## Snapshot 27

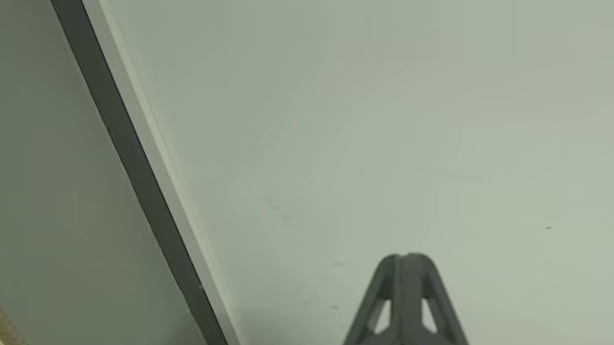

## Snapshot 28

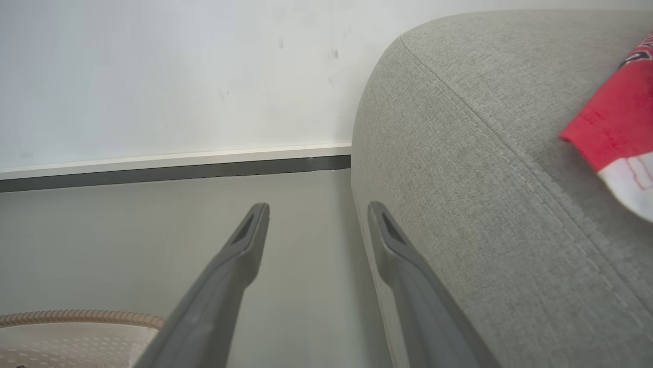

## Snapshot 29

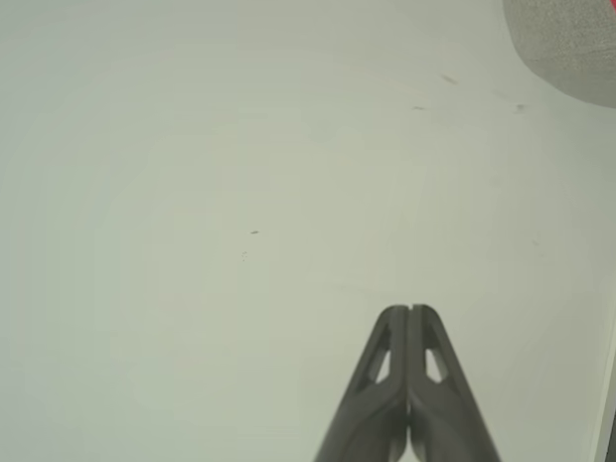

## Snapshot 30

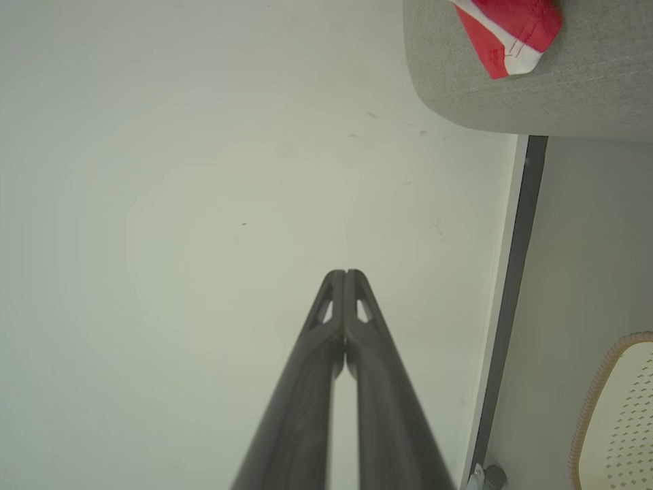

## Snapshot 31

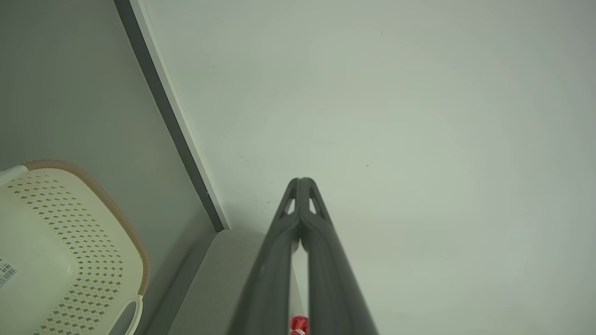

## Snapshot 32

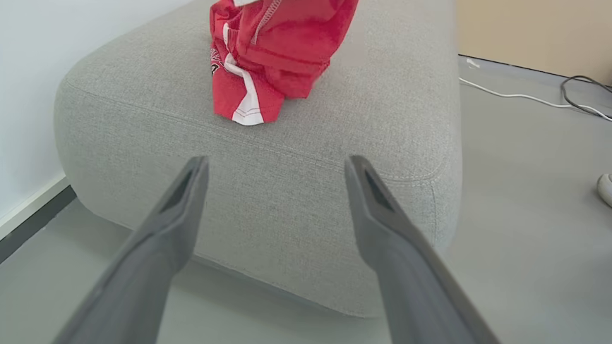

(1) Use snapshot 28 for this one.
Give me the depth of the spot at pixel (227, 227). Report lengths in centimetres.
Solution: 50.7 cm.
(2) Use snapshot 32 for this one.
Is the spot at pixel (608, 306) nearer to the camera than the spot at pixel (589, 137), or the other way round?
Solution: The spot at pixel (608, 306).
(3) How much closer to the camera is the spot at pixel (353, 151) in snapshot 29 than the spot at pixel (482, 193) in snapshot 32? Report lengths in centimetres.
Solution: 22.0 cm.
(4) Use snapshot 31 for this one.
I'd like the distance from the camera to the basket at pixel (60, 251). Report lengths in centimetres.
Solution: 39.1 cm.
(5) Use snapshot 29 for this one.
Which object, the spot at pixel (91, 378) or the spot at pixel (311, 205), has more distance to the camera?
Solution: The spot at pixel (91, 378).
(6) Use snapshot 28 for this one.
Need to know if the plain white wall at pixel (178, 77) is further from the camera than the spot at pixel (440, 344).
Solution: Yes.
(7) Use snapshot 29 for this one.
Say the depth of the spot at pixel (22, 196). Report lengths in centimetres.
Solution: 68.3 cm.
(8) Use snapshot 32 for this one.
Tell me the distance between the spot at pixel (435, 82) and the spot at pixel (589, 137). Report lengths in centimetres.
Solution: 92.4 cm.
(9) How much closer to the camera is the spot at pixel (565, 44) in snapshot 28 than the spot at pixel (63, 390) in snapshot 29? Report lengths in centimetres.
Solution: 61.5 cm.
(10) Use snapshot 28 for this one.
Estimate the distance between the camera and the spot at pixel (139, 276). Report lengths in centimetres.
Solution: 44.4 cm.
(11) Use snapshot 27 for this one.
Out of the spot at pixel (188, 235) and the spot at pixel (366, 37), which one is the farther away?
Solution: The spot at pixel (188, 235).
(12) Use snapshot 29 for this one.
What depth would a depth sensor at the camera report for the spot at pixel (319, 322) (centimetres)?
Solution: 69.8 cm.
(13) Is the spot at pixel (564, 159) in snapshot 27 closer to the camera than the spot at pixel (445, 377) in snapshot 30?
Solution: Yes.
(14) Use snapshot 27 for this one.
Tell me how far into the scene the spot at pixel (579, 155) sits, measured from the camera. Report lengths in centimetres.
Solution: 59.8 cm.
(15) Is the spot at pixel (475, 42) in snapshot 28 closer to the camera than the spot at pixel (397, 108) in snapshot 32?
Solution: Yes.
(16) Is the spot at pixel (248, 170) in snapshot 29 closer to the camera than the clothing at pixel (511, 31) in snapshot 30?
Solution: No.
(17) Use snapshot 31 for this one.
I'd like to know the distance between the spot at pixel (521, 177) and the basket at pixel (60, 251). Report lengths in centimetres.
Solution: 114.4 cm.
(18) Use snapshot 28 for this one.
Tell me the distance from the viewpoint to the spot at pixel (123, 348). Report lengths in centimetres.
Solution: 29.2 cm.
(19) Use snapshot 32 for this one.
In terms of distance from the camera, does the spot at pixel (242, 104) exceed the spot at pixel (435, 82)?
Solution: No.
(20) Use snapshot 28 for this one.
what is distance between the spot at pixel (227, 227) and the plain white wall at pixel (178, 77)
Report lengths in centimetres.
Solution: 28.9 cm.
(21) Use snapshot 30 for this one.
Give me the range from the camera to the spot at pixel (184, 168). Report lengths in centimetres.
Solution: 61.6 cm.
